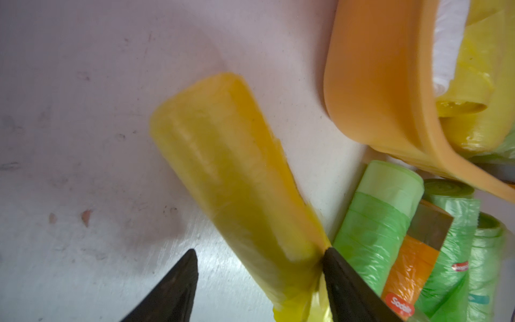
gripper to the green roll at (x=389, y=193) move?? left right up down fwd back
Roughly is fine. Answer in a sentence.
For the tool tip to get to the green roll at (x=389, y=193), move it 0.10 metres to the right, 0.01 metres up and 0.05 metres forward.

Where is the yellow plastic trash-bag roll at (x=249, y=213) relative to my fingertips, in my own frame? Roughly is fine. Answer in a sentence.
Reaching the yellow plastic trash-bag roll at (x=249, y=213) means the fingers travel 0.00 metres to the left, 0.03 metres up and 0.00 metres forward.

